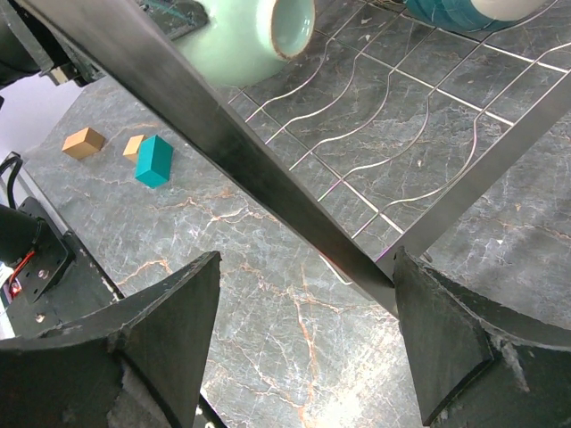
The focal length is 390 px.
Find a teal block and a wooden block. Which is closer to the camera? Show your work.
Teal block: pixel (155, 151), depth ≈ 41.5 cm
Wooden block: pixel (85, 143), depth ≈ 51.5 cm
Comparison: 41.5 < 51.5
Answer: teal block
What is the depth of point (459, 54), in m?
0.300
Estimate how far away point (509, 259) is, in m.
0.219
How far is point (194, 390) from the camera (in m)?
0.113
